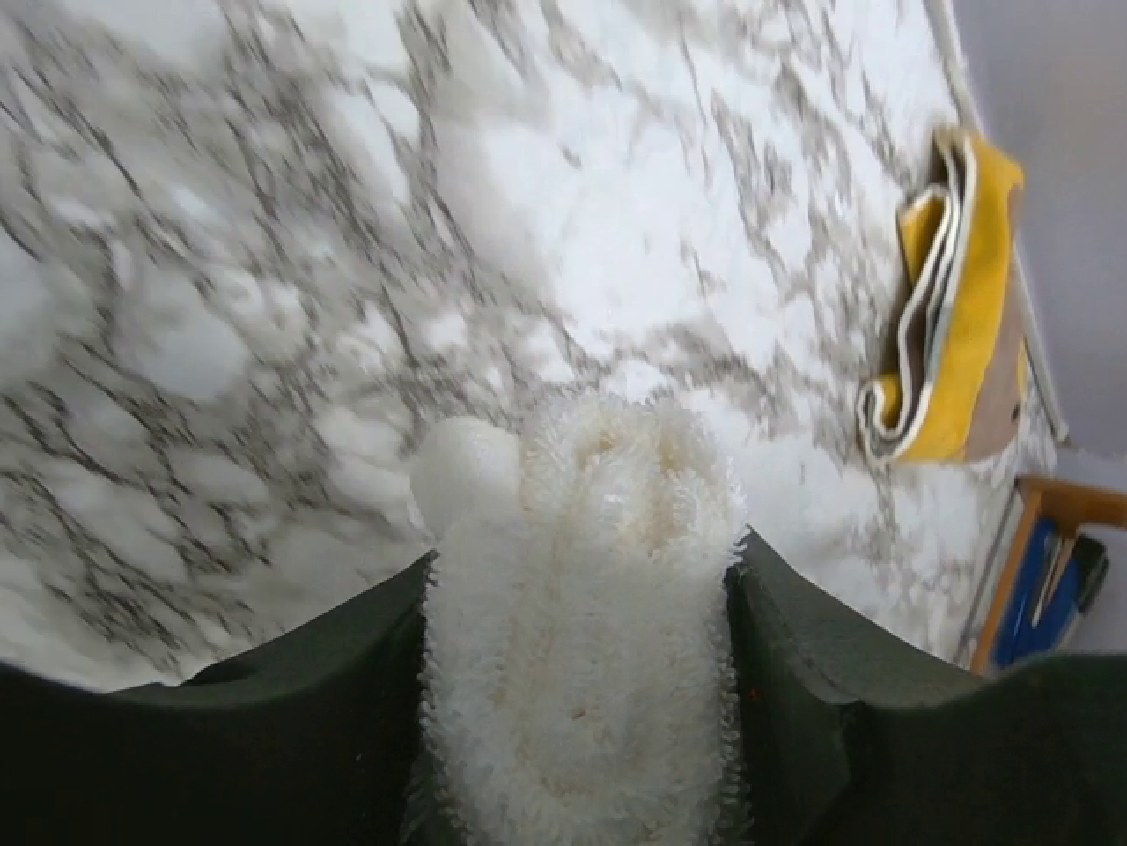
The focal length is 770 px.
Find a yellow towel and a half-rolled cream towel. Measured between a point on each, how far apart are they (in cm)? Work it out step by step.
Yellow towel: at (941, 406), depth ≈ 43.2 cm
Half-rolled cream towel: at (578, 677), depth ≈ 9.9 cm
Difference in the image plane ≈ 18.5 cm
Depth difference = 43.2 - 9.9 = 33.3 cm
Total distance = √(difference in the image plane² + depth difference²) = √(18.5² + 33.3²) = 38.1 cm
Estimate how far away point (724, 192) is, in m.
0.309
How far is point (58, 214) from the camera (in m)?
0.152
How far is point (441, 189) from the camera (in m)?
0.215
